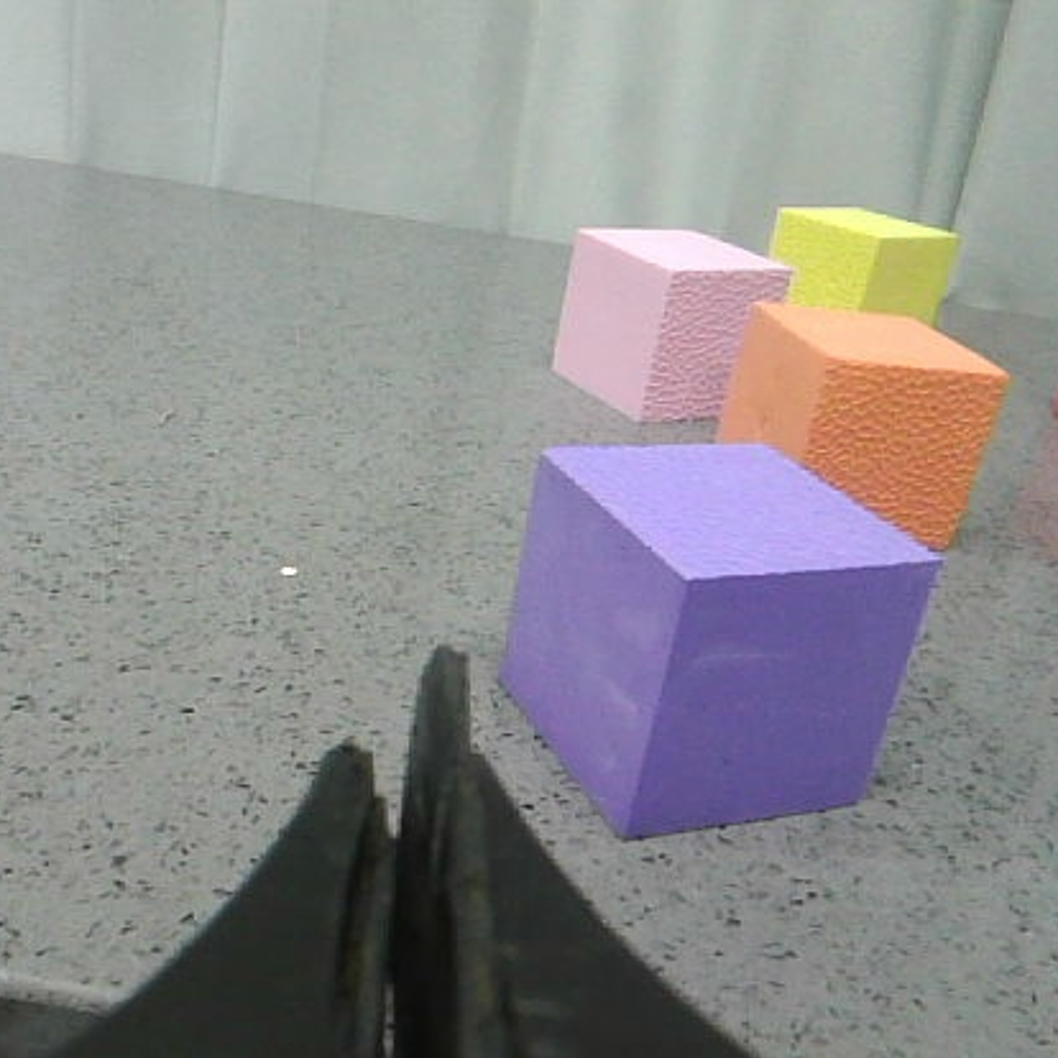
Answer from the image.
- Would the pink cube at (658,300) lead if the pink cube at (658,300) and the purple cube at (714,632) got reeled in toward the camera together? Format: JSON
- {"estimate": "no"}
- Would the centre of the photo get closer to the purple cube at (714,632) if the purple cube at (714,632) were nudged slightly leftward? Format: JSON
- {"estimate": "yes"}
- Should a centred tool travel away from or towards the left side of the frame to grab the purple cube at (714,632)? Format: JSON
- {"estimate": "away from"}
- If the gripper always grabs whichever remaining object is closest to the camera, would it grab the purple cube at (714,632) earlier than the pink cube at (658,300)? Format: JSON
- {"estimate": "yes"}
